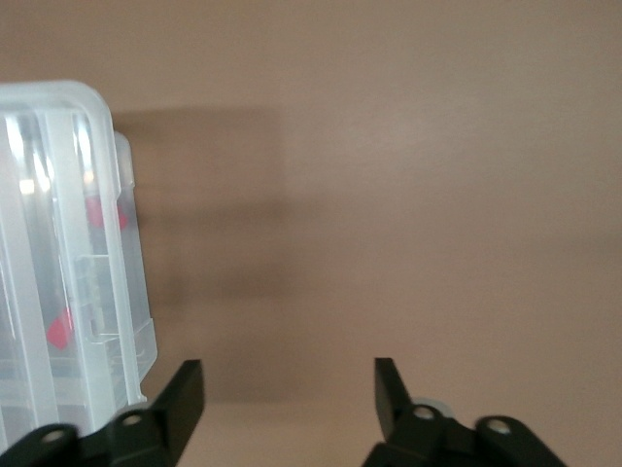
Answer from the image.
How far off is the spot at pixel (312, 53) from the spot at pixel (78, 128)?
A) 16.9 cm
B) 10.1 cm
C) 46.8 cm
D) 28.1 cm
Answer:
D)
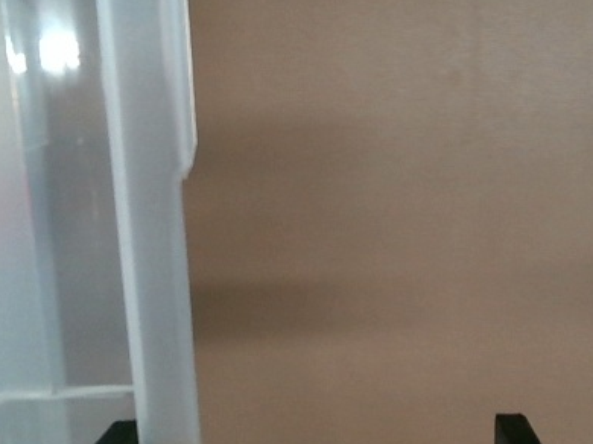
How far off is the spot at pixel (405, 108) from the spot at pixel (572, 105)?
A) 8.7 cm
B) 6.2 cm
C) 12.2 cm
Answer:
A)
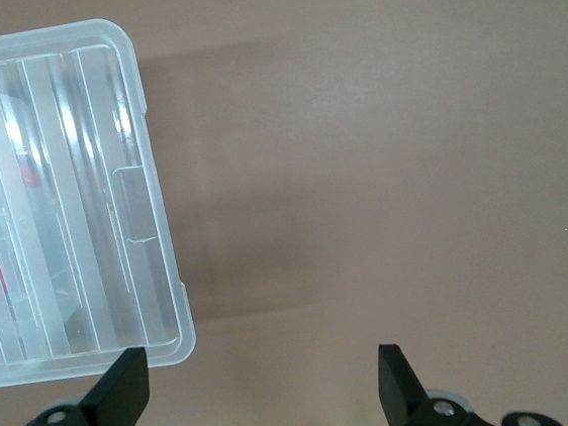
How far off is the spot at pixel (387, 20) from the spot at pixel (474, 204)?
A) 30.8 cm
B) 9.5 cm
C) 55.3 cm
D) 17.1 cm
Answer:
A)
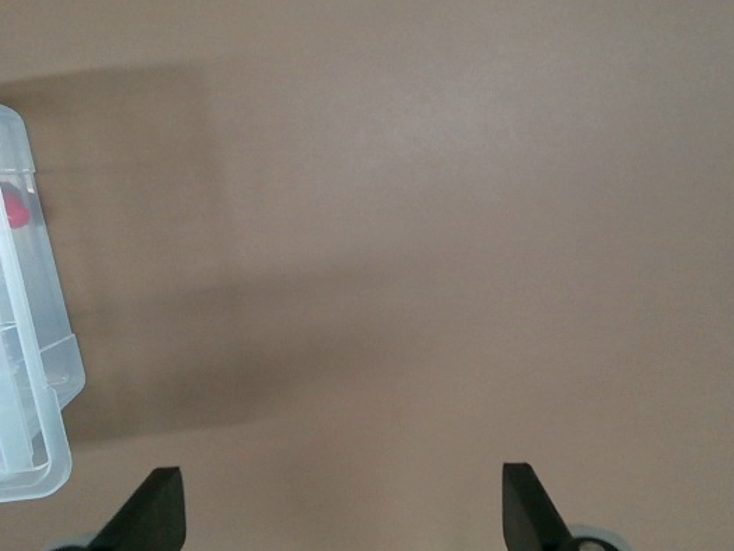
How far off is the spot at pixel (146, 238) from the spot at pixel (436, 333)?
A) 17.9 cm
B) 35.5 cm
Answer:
B)
